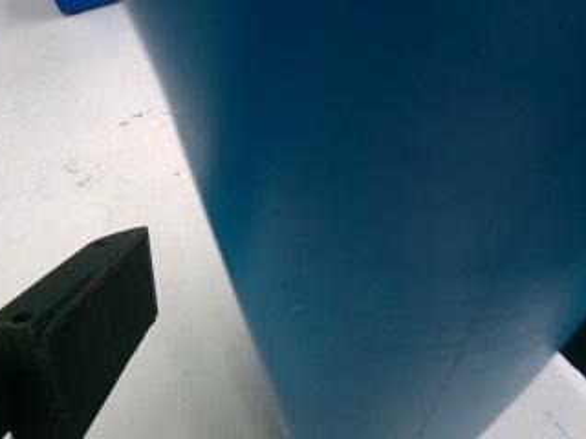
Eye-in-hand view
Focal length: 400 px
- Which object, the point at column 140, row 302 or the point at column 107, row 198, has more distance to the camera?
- the point at column 107, row 198
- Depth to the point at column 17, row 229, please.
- approx. 20.4 centimetres
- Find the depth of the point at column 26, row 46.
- approx. 32.8 centimetres
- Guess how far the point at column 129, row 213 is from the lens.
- approx. 20.6 centimetres
